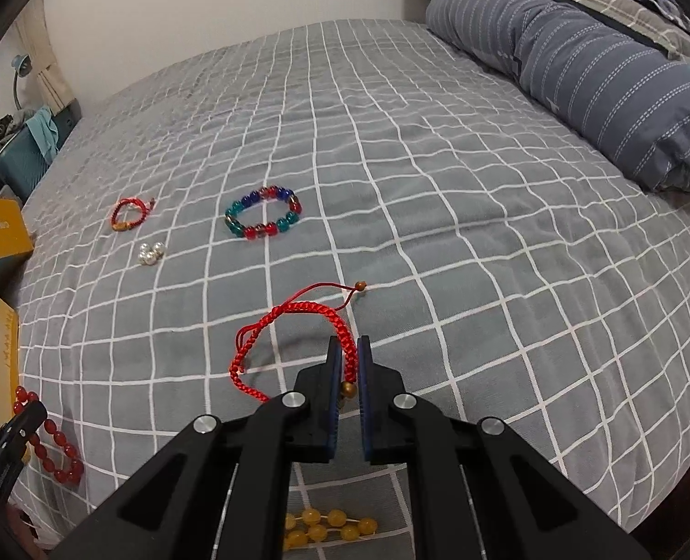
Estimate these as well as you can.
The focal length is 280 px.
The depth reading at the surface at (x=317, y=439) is 0.064 metres.
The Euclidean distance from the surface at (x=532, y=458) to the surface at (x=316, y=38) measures 0.988 metres.
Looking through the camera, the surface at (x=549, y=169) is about 0.231 metres away.
